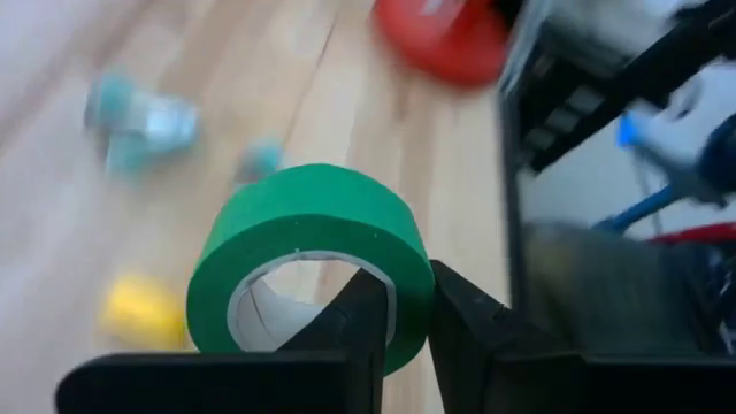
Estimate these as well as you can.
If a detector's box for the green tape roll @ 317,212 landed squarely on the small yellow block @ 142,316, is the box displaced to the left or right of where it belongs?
left

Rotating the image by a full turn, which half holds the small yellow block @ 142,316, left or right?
left

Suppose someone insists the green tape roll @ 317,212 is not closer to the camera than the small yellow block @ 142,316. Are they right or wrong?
wrong

